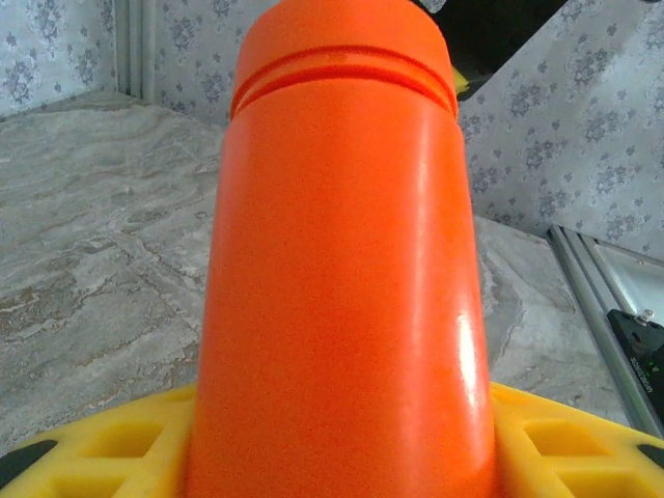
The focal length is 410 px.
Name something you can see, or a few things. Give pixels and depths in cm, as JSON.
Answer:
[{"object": "bottle", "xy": [342, 259], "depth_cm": 5.9}]

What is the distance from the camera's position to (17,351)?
255mm

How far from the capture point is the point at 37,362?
0.830 feet

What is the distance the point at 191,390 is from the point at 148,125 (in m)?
0.568

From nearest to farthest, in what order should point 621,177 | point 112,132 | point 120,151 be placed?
point 120,151 → point 112,132 → point 621,177

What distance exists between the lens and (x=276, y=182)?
2.53 inches

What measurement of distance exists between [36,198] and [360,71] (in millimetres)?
416

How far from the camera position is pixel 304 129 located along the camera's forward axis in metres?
0.065

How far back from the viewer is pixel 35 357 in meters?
0.255

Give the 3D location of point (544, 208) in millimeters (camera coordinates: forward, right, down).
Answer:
(659, 337, -68)

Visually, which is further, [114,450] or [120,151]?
[120,151]

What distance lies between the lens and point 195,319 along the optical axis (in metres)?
0.314

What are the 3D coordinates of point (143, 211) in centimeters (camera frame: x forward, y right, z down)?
(40.2, -19.2, -3.8)

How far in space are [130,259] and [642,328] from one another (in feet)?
1.800

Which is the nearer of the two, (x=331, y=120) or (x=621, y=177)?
(x=331, y=120)

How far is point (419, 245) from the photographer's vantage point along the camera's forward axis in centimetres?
6.3

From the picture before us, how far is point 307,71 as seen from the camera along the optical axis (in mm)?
71

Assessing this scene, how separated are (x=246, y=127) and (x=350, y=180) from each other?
0.023 m
